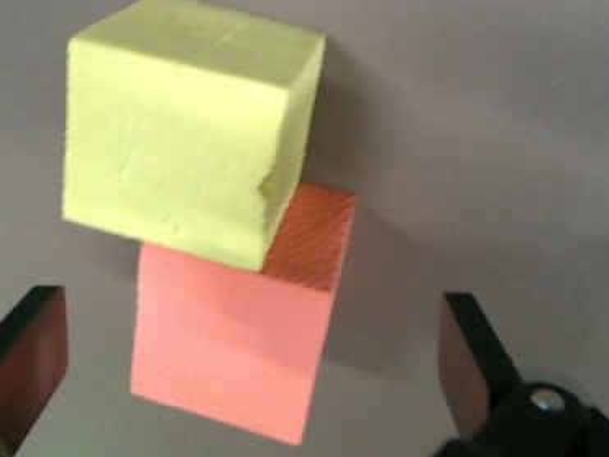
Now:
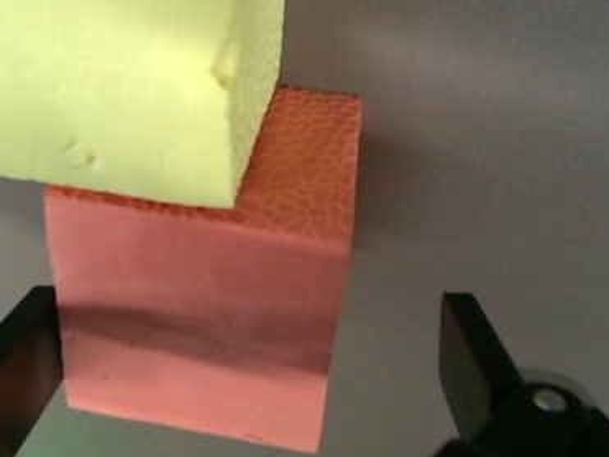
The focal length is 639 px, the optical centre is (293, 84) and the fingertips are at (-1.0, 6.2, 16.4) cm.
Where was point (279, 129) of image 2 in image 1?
[296, 213]
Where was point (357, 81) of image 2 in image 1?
[355, 182]
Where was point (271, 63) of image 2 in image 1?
[296, 175]
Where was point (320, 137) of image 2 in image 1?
[323, 222]
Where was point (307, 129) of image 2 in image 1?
[315, 215]
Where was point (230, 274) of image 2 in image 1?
[253, 310]
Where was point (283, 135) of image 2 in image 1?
[298, 218]
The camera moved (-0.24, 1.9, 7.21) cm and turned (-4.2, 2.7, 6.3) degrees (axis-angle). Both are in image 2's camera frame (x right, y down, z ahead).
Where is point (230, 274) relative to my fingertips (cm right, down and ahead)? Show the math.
Same point in image 1: (253, 310)
Lens distortion: small
With the camera's turn undone = (253, 310) rotated by (4.2, -2.7, -6.3) degrees = (246, 264)
Shift in x = 246 − 230 = 16 px
Pixels from centre = 246 − 293 = -47 px
Depth = (focal length × move right − pixels from centre × move ahead) ÷ shift = (639 × (-0.24) − (-47) × 7.21) ÷ 16 = (-153.36 − (-338.87)) ÷ 16 = 185.51 ÷ 16 = 11.6 cm
Right of the camera = (x − centre x) × depth ÷ focal length = (230 − 293) × 11.6 ÷ 639 = -1.1 cm
Down from the camera = (y − centre y) × depth ÷ focal length = (274 − 84) × 11.6 ÷ 639 = 3.4 cm
From the fingertips = (right, down, depth) − fingertips = (-1.1, 3.4, 11.6) − (-1.0, 6.2, 16.4) = (-0.1, -2.8, -4.8) cm
Would the fingertips close on that exact spot? no
